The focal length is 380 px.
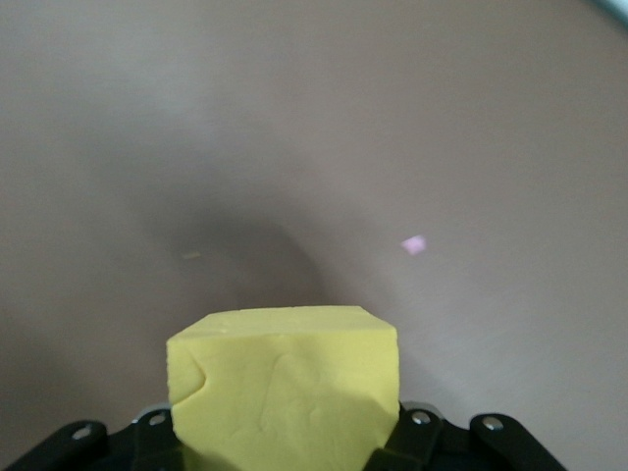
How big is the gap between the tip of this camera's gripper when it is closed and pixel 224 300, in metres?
0.084

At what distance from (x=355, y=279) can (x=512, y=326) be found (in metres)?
0.095

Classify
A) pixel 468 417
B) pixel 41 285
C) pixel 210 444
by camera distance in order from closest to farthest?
pixel 210 444, pixel 468 417, pixel 41 285

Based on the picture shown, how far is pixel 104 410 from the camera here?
0.231 metres

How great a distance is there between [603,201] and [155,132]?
0.277 m

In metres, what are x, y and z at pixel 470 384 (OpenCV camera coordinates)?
(0.090, 0.086, 0.220)

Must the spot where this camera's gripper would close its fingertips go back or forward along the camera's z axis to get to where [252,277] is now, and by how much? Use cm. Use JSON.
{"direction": "forward", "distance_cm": 6.8}

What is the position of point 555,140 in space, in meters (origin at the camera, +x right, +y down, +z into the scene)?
(0.144, -0.058, 0.226)

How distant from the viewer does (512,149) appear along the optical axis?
0.227 meters

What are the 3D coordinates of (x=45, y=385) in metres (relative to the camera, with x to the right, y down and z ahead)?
(-0.169, 0.092, 0.234)

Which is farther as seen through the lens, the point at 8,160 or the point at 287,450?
the point at 8,160

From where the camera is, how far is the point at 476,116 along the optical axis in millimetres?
230

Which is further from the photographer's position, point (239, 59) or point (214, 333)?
point (239, 59)

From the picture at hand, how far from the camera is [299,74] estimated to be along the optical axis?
0.239 m

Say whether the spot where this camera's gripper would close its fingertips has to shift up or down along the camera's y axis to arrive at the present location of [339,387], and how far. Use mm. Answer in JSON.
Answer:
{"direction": "up", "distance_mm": 19}

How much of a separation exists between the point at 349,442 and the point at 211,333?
49 mm

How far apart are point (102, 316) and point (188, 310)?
0.056 m

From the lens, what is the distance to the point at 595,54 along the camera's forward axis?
0.229 metres

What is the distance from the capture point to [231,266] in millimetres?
233

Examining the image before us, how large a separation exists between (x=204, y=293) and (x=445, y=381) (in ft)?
0.502

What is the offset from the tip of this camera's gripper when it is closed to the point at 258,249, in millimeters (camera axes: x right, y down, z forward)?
(-24, -52, 69)

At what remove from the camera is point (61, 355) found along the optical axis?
0.235 meters

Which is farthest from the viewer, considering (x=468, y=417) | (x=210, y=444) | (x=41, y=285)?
(x=41, y=285)

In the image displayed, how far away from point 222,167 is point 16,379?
0.185 meters

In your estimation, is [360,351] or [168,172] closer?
[360,351]

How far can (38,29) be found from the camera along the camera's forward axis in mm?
251

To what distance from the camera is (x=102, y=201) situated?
0.240 m
